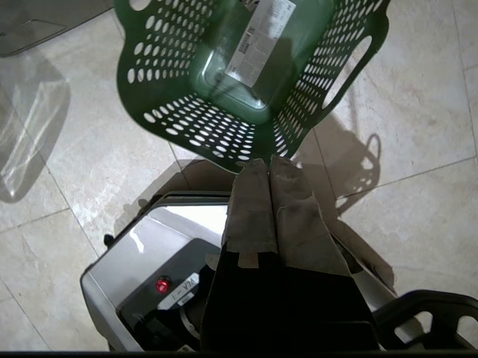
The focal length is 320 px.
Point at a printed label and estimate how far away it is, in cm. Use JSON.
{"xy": [260, 40], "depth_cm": 70.7}
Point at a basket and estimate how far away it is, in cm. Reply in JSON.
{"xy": [240, 84], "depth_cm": 74.2}
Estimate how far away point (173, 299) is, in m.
0.641
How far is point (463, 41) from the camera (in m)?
0.687
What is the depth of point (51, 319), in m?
1.013
